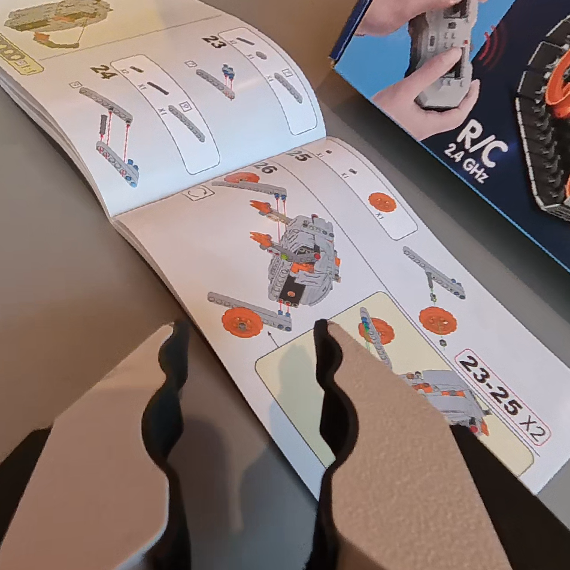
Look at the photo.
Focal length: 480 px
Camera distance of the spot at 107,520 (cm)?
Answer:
Approximately 6.8 centimetres.
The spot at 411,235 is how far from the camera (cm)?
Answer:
Approximately 23.4 centimetres.
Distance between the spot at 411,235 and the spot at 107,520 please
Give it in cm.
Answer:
approx 19.5 centimetres
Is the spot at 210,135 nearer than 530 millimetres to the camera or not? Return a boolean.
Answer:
true
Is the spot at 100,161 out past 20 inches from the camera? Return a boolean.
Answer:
false
